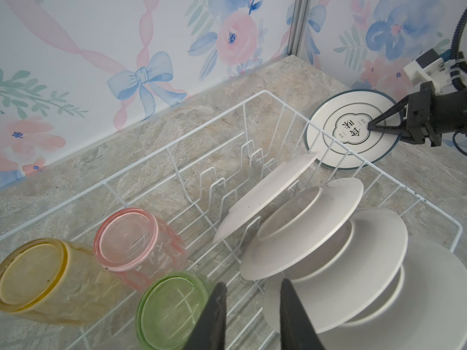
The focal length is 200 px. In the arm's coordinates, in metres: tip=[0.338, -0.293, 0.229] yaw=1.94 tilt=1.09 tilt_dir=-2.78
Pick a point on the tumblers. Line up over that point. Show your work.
Tumblers: at (137, 242)
Where the gripper would land: (243, 317)
Error right in the picture ≈ -0.113 m
Error up in the picture ≈ 0.058 m
Picture right, in the arm's axes = (cos(yaw), sin(yaw)) = (cos(1.94), sin(1.94)) = (-0.361, 0.933)
Picture up, in the arm's axes = (-sin(yaw), cos(yaw)) = (-0.933, -0.361)
Move = error right * picture right + error up * picture up = -0.113 * (-0.361, 0.933) + 0.058 * (-0.933, -0.361) = (-0.013, -0.126) m
Goal = tip + move = (0.338, -0.293) + (-0.013, -0.126) = (0.325, -0.419) m
Distance to move = sqrt((-0.013)^2 + (-0.126)^2) = 0.127 m
Lined up already (within 0.02 m)? 0.127 >= 0.02, so no
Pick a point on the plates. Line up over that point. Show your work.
Plates: at (376, 251)
Where the gripper would land: (243, 317)
Error right in the picture ≈ 0.113 m
Error up in the picture ≈ 0.038 m
Picture right, in the arm's axes = (cos(yaw), sin(yaw)) = (cos(1.94), sin(1.94)) = (-0.361, 0.933)
Picture up, in the arm's axes = (-sin(yaw), cos(yaw)) = (-0.933, -0.361)
Move = error right * picture right + error up * picture up = 0.113 * (-0.361, 0.933) + 0.038 * (-0.933, -0.361) = (-0.076, 0.092) m
Goal = tip + move = (0.338, -0.293) + (-0.076, 0.092) = (0.262, -0.201) m
Distance to move = sqrt((-0.076)^2 + 0.092^2) = 0.119 m
Lined up already (within 0.02 m)? 0.119 >= 0.02, so no
